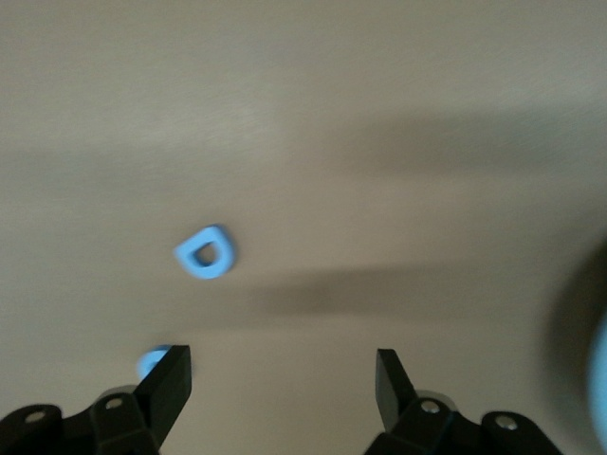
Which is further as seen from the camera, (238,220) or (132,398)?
(238,220)

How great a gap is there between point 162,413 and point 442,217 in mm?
158

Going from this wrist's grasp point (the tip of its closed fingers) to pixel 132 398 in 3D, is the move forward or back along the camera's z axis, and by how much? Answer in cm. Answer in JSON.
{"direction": "back", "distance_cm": 5.3}

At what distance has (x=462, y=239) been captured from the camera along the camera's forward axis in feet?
0.650

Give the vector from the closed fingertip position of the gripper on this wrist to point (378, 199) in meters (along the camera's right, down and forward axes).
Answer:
(0.049, -0.079, 0.032)

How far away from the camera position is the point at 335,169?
0.637 feet

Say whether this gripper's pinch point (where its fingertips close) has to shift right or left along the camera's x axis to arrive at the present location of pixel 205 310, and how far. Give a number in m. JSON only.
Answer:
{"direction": "left", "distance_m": 0.048}

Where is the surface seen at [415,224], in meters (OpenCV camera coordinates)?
(0.059, -0.004, 0.198)

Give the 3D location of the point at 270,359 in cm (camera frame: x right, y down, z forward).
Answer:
(-2.1, 7.5, 21.4)

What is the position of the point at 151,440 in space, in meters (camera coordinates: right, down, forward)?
(-0.037, 0.050, 0.087)

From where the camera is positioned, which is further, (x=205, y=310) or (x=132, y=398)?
(x=205, y=310)

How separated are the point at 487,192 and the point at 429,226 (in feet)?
0.113

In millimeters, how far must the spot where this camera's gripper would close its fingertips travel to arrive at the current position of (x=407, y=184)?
112

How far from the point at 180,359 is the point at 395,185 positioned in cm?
13.2

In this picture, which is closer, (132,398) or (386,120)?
(132,398)

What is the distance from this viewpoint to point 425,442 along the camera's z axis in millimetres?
92

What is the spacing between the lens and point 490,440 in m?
0.096

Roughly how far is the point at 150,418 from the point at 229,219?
0.108 meters

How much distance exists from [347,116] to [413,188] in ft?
0.168

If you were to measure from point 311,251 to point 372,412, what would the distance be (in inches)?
4.15

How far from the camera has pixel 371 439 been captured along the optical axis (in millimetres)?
222

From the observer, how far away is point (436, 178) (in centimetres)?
19.3

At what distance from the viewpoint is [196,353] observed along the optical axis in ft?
0.706

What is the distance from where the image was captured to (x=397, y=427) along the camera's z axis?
9.7 centimetres

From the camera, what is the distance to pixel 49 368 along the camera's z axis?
222 mm
